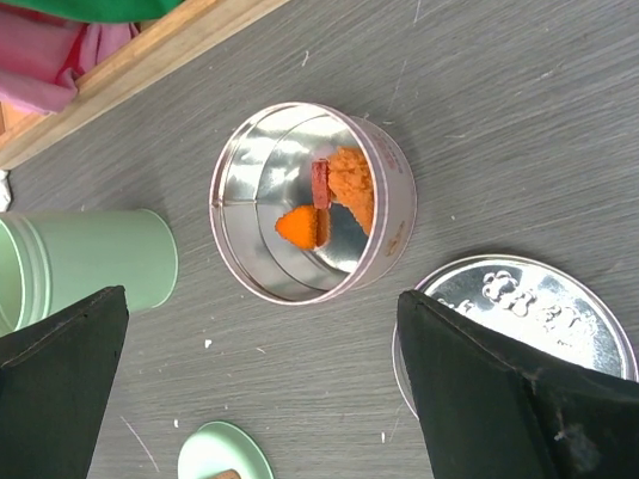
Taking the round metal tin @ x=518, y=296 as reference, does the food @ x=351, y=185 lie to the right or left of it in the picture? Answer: Left
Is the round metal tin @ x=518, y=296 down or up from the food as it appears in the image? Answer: Down
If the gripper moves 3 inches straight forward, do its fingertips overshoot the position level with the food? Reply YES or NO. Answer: NO
